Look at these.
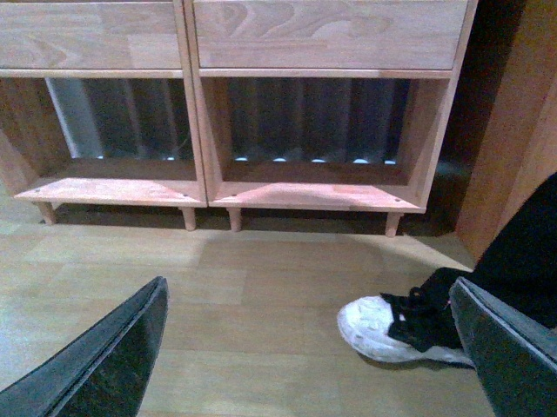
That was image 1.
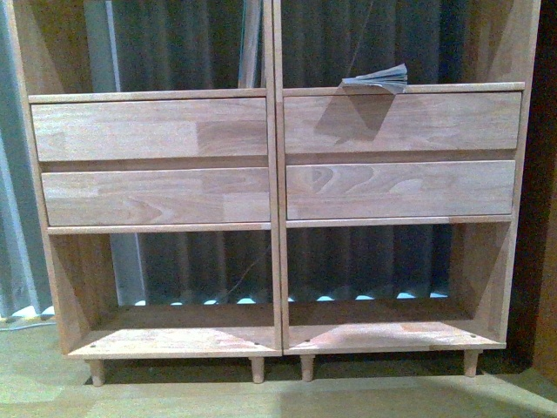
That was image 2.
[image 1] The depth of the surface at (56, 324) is 78 centimeters.
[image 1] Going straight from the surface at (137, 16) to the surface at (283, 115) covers 52 centimeters.
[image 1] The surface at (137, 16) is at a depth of 73 centimeters.
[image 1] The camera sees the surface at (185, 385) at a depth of 66 centimeters.
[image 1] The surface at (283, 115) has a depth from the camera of 113 centimeters.
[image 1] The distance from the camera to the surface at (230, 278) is 90 centimeters.
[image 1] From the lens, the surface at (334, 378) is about 66 centimeters away.
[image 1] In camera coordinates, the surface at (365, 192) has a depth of 104 centimeters.
